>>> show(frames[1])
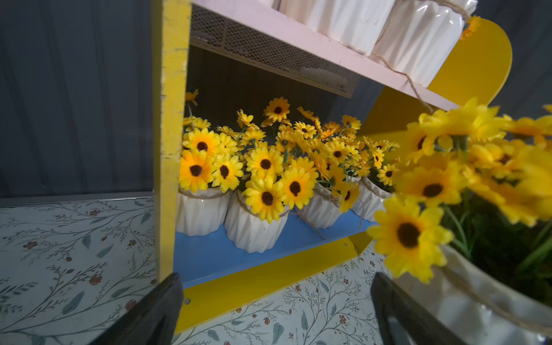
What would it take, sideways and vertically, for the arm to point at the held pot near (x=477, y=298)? Right by 11.4 centimeters; down by 2.1 centimeters.
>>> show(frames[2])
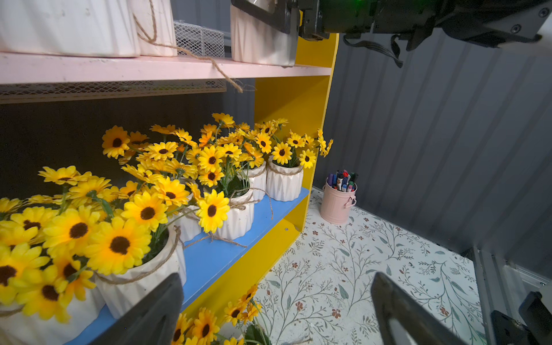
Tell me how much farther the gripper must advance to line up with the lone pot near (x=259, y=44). 20.9 centimeters.
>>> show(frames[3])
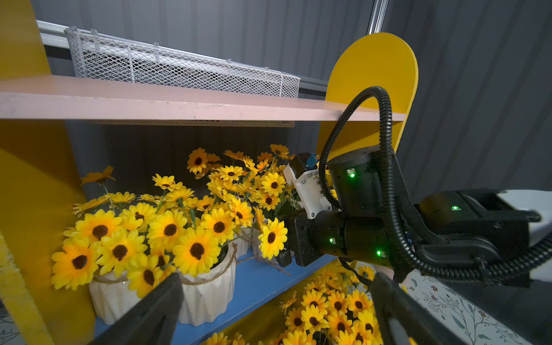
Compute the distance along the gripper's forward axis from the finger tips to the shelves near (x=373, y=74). 37.9 centimeters.
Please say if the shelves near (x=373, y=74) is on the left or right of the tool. Right.
